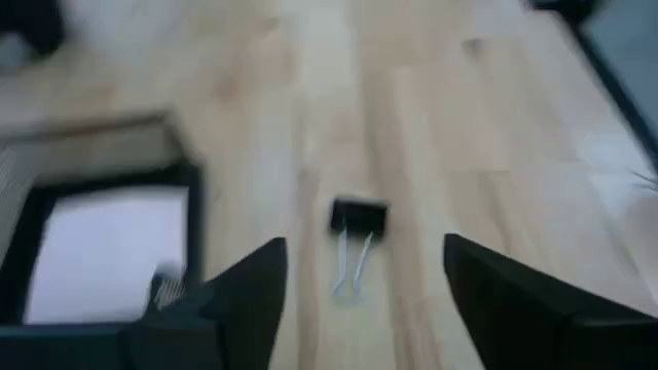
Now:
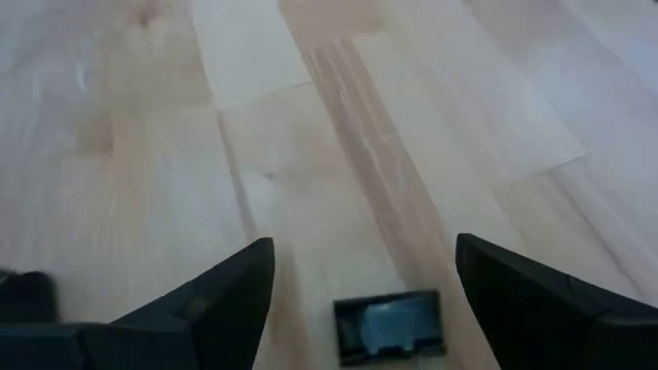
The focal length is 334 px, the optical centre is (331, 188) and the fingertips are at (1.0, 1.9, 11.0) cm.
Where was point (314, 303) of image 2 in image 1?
[323, 200]
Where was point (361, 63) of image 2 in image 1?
[392, 87]
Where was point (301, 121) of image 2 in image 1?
[345, 111]
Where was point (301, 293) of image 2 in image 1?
[318, 195]
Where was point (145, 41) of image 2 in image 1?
[266, 42]
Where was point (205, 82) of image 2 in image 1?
[295, 74]
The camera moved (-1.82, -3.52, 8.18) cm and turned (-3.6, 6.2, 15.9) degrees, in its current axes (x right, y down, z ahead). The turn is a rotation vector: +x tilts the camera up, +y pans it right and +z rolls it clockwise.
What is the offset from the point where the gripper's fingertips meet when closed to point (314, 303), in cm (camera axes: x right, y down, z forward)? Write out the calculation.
In image 1: (323, 200)
Lens distortion: small
Corrected for the turn = (323, 200) rotated by (3.6, -6.2, -15.9) degrees = (288, 186)
Parallax in y = 186 − 303 = -117 px
Pixels from centre = 186 − 188 = -2 px
Depth = (focal length × move down − pixels from centre × move ahead) ÷ parallax = (334 × (-3.52) − (-2) × 8.18) ÷ (-117) = (-1175.68 − (-16.36)) ÷ (-117) = -1159.32 ÷ (-117) = 9.9 cm
Right of the camera = (x − centre x) × depth ÷ focal length = (314 − 331) × 9.9 ÷ 334 = -0.5 cm
Down from the camera = (y − centre y) × depth ÷ focal length = (303 − 188) × 9.9 ÷ 334 = 3.4 cm
From the fingertips = (right, down, depth) − fingertips = (-0.5, 3.4, 9.9) − (1.0, 1.9, 11.0) = (-1.5, 1.5, -1.1) cm
Would closing now pinch that exact spot? maybe
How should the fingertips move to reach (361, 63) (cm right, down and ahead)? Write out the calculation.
In image 1: (392, 87)
Lens distortion: small
Corrected for the turn = (392, 87) rotated by (3.6, -6.2, -15.9) degrees = (323, 57)
Parallax in x = 323 − 361 = -38 px
Pixels from centre = 323 − 331 = -8 px
Depth = (focal length × move right − pixels from centre × move ahead) ÷ parallax = (334 × (-1.82) − (-8) × 8.18) ÷ (-38) = (-607.88 − (-65.44)) ÷ (-38) = -542.44 ÷ (-38) = 14.3 cm
Right of the camera = (x − centre x) × depth ÷ focal length = (361 − 331) × 14.3 ÷ 334 = 1.3 cm
Down from the camera = (y − centre y) × depth ÷ focal length = (63 − 188) × 14.3 ÷ 334 = -5.4 cm
From the fingertips = (right, down, depth) − fingertips = (1.3, -5.4, 14.3) − (1.0, 1.9, 11.0) = (0.3, -7.3, 3.3) cm
Would closing now pinch that exact spot? no
